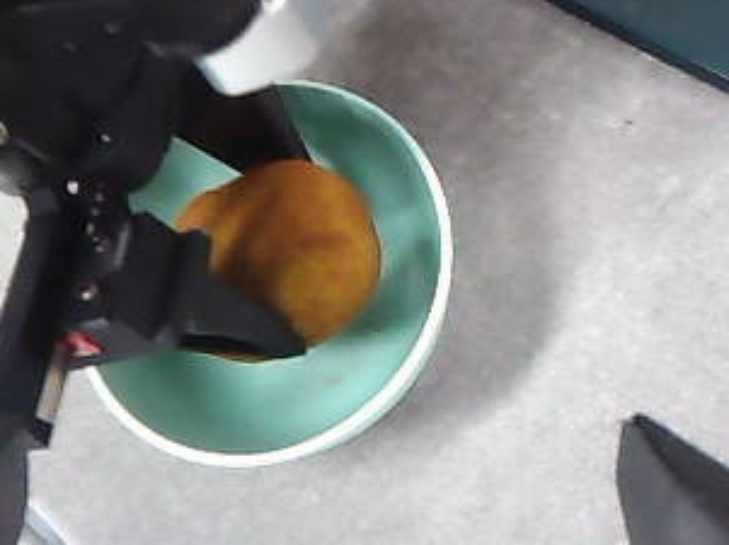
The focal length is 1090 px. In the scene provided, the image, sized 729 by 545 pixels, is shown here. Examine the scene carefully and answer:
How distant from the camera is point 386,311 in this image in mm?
348

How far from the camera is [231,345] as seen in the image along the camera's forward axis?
300 millimetres

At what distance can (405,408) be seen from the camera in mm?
357

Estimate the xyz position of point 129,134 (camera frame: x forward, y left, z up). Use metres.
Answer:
(0.254, 0.055, 0.033)

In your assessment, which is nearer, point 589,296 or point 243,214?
point 243,214

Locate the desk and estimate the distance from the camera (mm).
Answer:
(618,342), 347 mm

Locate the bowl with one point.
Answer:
[388, 342]

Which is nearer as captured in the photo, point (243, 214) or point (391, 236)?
point (243, 214)

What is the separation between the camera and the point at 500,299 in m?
0.36

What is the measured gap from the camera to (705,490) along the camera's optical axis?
0.341ft

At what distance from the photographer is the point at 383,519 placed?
0.35 metres

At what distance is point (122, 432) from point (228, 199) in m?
0.11

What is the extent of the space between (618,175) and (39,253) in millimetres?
197

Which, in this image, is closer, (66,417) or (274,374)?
(274,374)

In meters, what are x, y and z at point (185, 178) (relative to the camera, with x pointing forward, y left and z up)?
(0.350, 0.058, 0.031)

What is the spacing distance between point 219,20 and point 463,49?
0.21 meters

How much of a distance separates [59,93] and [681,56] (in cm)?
21.7

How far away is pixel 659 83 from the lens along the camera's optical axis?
14.48 inches

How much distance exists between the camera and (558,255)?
0.36 metres
